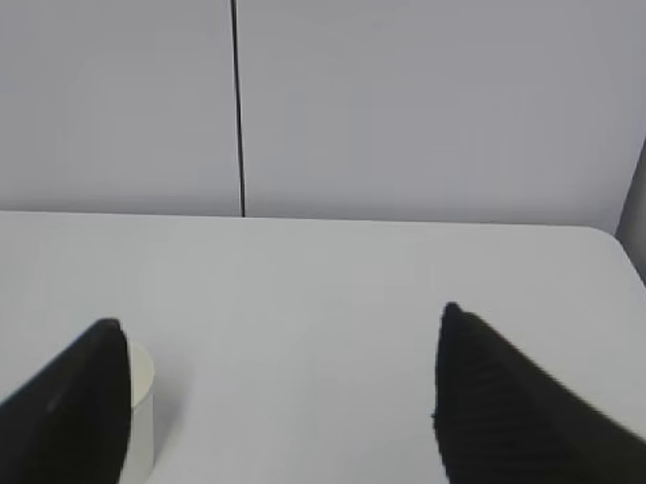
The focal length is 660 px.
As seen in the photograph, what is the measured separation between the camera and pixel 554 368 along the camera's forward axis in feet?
1.768

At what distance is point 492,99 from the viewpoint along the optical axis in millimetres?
632

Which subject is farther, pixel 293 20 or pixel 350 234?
pixel 350 234

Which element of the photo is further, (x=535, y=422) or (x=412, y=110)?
(x=412, y=110)

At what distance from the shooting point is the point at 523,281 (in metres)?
0.622

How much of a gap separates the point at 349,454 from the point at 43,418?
40.8 centimetres

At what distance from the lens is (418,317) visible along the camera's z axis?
580 mm

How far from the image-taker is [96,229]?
0.663 m

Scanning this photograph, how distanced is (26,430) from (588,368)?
0.525 metres

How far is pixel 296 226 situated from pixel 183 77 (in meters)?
0.185

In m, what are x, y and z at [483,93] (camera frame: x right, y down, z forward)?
(0.150, -0.139, 0.629)

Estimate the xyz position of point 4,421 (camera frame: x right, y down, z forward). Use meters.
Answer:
(-0.040, 0.023, 0.083)

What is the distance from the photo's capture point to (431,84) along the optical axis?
2.041 feet

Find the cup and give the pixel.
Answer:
(138, 419)

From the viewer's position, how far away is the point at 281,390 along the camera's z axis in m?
0.510

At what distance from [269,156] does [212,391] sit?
25.9cm

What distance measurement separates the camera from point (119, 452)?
11.2 cm

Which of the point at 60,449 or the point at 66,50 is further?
the point at 66,50
